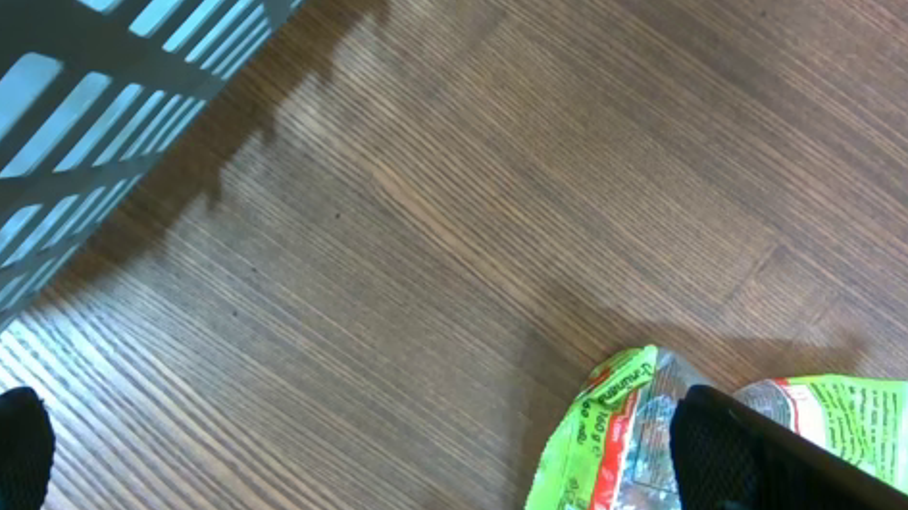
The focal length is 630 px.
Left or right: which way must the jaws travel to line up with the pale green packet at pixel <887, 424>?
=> right
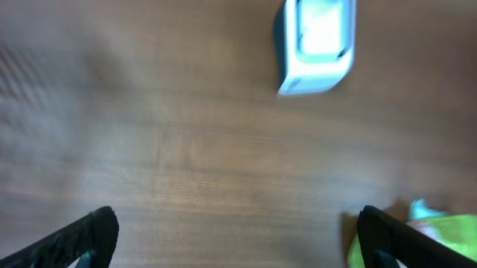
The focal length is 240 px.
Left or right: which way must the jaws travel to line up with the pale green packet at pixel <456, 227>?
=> right
